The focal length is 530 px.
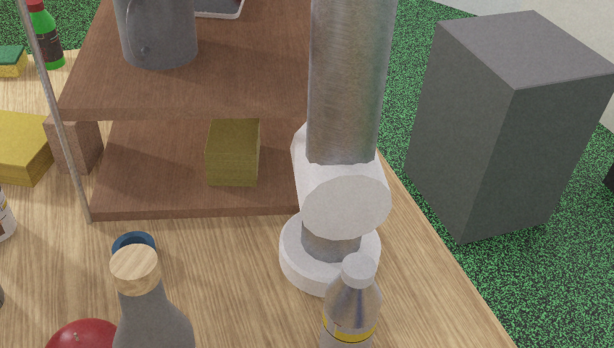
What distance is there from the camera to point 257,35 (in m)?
0.71

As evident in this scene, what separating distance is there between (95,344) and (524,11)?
169.6 cm

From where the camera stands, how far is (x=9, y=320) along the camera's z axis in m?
0.56

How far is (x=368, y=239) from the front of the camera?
0.63 meters

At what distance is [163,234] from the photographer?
666 mm

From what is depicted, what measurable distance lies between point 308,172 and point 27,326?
33.8 cm

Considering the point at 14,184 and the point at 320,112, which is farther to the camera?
the point at 14,184

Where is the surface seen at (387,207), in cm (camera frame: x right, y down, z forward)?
(8.0, 3.3, 53.0)

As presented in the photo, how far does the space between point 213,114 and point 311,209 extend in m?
0.16

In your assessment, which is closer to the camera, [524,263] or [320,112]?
[320,112]

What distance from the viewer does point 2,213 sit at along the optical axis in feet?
2.04

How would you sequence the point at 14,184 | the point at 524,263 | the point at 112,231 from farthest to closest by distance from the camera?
1. the point at 524,263
2. the point at 14,184
3. the point at 112,231

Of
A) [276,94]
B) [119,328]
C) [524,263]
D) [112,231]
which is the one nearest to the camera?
[119,328]

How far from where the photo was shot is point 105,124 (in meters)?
0.83

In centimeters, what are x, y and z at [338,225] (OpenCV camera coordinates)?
(3.2, 5.2, 53.8)

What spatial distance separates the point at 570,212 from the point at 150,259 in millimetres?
1915

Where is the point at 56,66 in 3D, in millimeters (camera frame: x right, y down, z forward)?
(-440, -189, 937)

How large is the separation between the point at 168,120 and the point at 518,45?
115.7cm

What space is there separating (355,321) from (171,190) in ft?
1.10

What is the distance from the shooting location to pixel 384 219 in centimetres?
54.0

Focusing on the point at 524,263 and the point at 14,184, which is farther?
the point at 524,263

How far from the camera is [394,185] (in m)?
0.76

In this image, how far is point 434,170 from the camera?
6.032 feet
